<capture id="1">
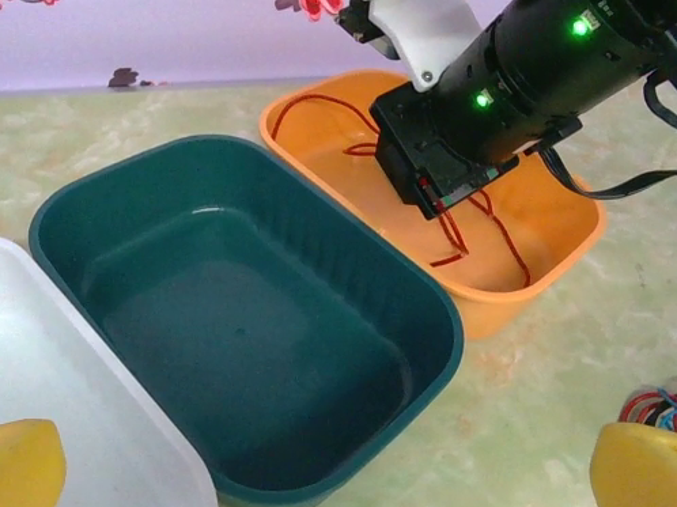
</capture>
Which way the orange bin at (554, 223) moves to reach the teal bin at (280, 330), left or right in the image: left.
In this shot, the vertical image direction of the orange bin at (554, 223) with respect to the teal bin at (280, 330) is up.
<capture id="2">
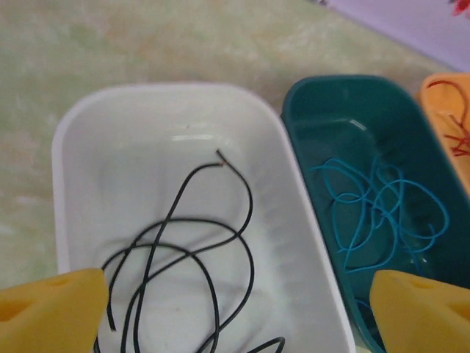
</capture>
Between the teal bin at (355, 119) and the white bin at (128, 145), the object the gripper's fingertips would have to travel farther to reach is the teal bin.
